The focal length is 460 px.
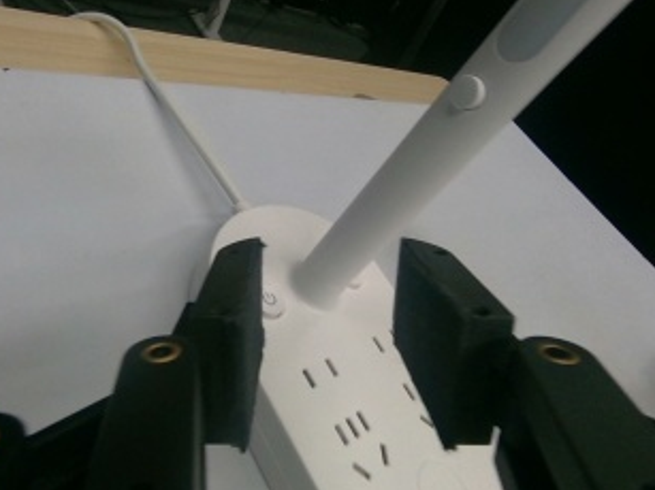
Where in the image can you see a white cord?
(184, 128)

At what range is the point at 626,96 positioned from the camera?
100.4 cm

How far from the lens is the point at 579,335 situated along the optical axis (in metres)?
0.379

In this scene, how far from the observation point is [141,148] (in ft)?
0.829

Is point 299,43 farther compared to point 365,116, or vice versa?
point 299,43

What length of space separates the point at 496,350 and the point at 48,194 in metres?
0.206

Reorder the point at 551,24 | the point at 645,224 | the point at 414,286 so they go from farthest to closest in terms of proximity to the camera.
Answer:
the point at 645,224 → the point at 551,24 → the point at 414,286

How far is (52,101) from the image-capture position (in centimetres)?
23.9

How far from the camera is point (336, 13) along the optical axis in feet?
7.130

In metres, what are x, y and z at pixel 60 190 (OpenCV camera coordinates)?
(-0.126, -0.026, 0.209)

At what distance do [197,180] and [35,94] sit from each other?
0.316 feet

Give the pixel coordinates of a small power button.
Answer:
[269,303]

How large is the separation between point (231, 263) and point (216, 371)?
0.081 ft

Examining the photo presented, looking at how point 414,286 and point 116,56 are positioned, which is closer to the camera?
point 414,286

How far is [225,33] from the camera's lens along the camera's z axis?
171.2 centimetres

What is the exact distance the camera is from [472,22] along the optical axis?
128.6 cm

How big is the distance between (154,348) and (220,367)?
12mm

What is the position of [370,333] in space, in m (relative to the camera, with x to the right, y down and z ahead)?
(0.019, 0.041, 0.217)

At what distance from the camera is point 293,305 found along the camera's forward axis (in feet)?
0.661
